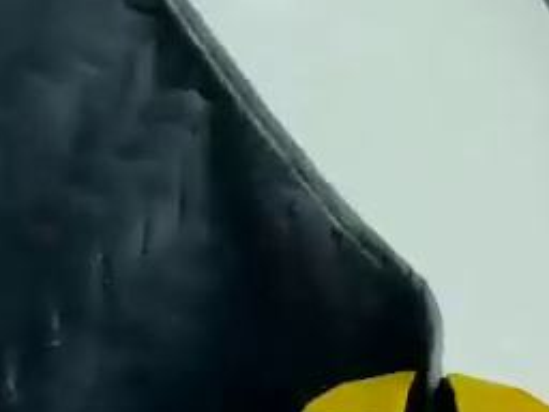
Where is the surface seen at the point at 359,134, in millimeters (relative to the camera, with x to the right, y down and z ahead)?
(43, -37, 227)

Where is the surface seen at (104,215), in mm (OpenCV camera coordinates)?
(-57, 4, 142)

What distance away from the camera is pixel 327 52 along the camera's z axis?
233 millimetres

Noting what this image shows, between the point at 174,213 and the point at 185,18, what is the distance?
0.276ft

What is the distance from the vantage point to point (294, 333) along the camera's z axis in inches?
6.11

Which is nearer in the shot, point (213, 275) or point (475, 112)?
point (213, 275)

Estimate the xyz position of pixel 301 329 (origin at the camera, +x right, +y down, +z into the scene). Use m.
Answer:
(0.008, 0.043, 0.156)

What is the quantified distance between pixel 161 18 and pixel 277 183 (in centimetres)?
8.5

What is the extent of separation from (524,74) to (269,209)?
14.75 inches

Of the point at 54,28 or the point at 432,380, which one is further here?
the point at 54,28

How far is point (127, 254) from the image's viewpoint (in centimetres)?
14.3

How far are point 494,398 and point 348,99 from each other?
0.176 meters

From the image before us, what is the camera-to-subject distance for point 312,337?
15.5 centimetres

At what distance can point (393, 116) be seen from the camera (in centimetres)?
24.8

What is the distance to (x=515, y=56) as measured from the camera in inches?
15.86

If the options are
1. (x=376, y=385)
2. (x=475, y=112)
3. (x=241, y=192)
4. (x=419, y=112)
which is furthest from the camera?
(x=475, y=112)

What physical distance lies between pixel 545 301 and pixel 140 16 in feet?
1.037

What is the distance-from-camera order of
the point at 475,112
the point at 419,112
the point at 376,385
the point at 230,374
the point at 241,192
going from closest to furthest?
the point at 376,385 → the point at 230,374 → the point at 241,192 → the point at 419,112 → the point at 475,112

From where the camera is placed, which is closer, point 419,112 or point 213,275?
point 213,275

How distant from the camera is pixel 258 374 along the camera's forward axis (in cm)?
14.8

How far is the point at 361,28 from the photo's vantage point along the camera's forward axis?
0.843 feet

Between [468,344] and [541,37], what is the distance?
18.56 inches

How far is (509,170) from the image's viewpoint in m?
0.313
